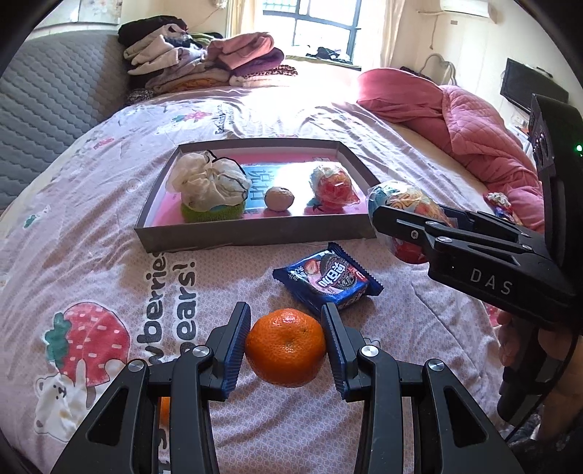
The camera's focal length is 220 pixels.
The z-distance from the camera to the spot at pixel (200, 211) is 0.219 m.
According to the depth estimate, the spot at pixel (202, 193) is 0.211 m from the camera.
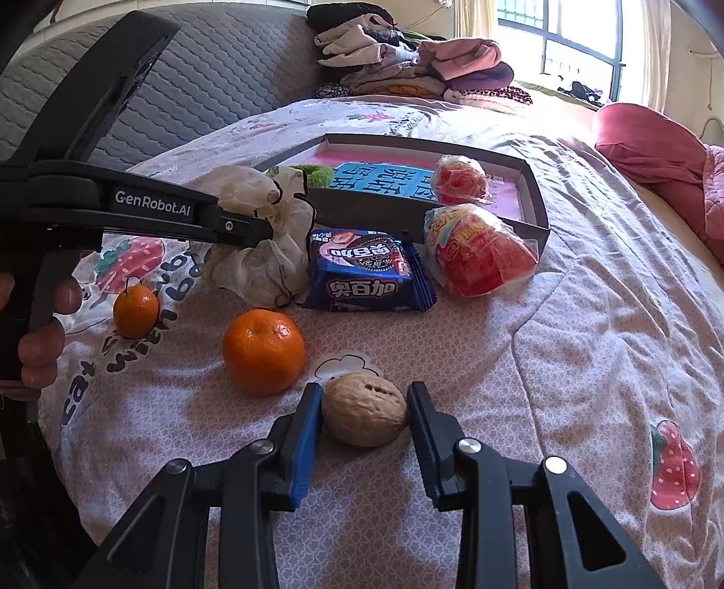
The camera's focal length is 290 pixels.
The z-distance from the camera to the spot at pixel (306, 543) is 0.077 m.
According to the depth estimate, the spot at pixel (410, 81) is 1.039 m from the camera.
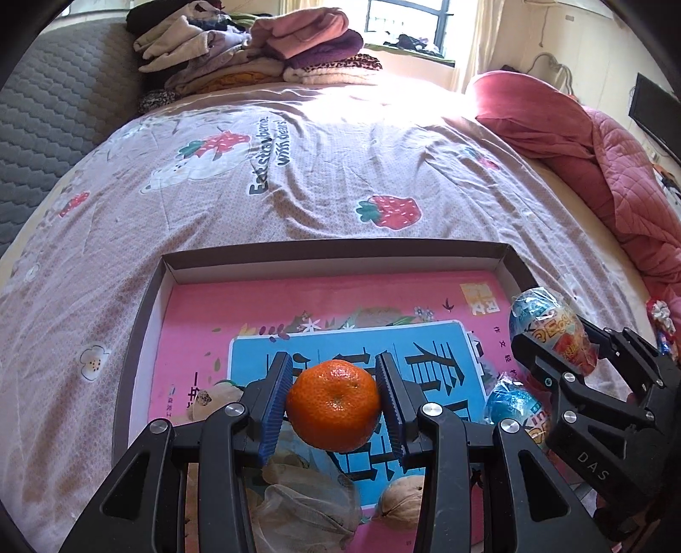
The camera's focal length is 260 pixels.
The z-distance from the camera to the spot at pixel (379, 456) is 0.125 m.
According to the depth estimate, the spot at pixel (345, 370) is 0.101 m from the camera.
